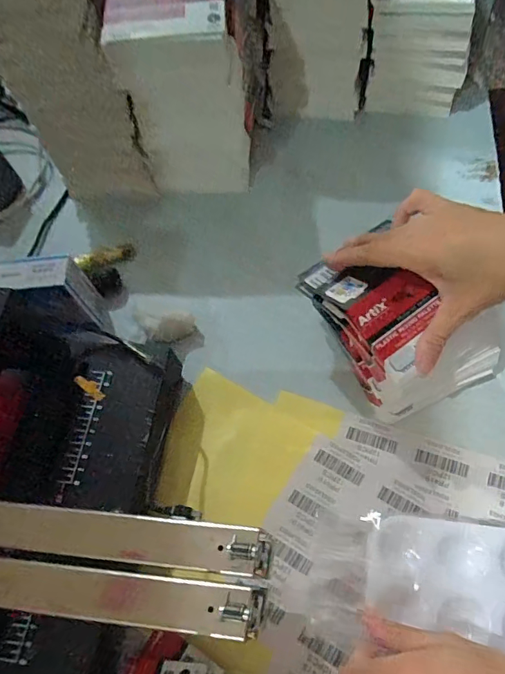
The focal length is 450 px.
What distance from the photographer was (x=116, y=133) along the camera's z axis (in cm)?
48.8

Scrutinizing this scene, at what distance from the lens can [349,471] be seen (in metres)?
0.352

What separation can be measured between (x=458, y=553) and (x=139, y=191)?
46.0 centimetres

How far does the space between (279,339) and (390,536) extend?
0.666ft

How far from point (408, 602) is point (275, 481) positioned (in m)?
0.134

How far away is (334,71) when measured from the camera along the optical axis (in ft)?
1.754

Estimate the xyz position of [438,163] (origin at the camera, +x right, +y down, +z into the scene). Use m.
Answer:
(0.212, -0.191, 0.513)

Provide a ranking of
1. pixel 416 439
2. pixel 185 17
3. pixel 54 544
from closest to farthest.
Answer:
pixel 54 544
pixel 416 439
pixel 185 17

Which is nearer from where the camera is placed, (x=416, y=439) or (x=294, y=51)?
(x=416, y=439)

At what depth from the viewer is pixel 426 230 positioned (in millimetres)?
307

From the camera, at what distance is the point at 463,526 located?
28.3cm

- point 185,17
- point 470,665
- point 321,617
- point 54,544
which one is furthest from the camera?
point 185,17

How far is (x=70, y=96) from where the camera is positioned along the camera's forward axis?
46.4 cm

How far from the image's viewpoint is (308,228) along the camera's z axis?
19.38 inches

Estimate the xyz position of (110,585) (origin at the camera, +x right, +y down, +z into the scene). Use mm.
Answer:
(-75, 135, 238)

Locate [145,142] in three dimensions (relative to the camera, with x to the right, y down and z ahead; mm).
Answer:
(-100, -187, 494)

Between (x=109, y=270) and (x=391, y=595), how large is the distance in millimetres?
391

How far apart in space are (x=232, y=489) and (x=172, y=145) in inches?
13.66

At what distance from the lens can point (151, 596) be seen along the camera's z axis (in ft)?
0.753

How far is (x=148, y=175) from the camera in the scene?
517 millimetres

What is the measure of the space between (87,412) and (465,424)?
1.011ft

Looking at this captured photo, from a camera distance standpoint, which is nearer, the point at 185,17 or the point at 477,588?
the point at 477,588

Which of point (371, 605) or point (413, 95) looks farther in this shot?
point (413, 95)
